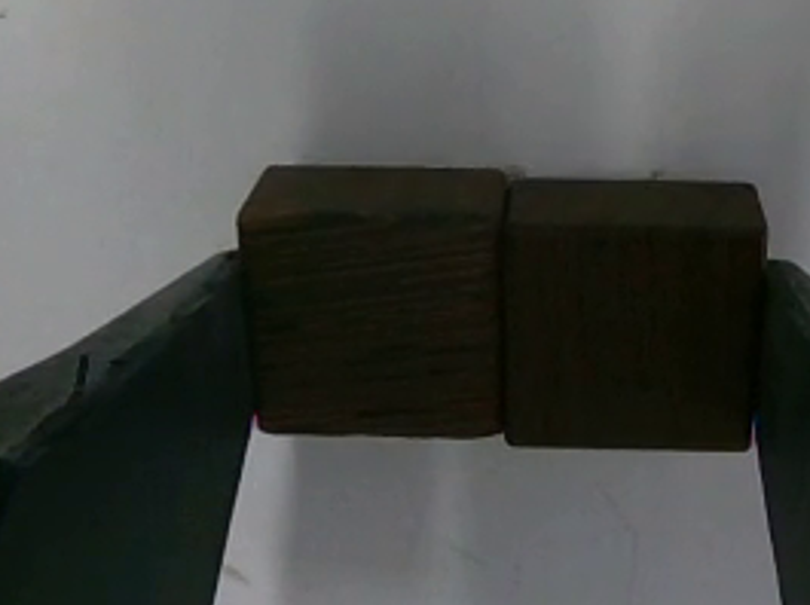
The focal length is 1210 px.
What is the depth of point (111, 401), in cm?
9.9
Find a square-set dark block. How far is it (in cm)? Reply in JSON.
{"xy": [628, 276], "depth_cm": 13.4}
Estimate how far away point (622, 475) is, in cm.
16.9
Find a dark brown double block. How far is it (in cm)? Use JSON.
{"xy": [423, 300], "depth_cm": 13.4}
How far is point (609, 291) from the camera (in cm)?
13.4
